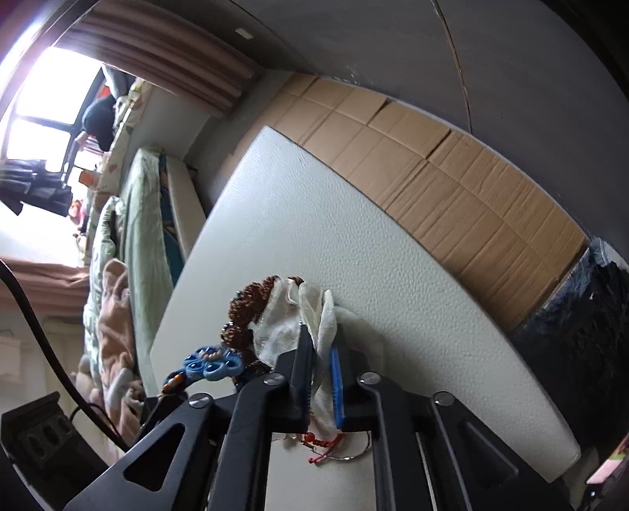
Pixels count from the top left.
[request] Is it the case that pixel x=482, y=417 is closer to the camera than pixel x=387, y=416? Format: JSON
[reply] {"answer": false}
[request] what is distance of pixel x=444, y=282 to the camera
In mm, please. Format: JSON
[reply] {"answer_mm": 107}
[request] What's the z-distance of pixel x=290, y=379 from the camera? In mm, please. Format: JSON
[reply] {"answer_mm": 84}
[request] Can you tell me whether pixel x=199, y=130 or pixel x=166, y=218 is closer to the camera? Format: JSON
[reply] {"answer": "pixel x=166, y=218"}
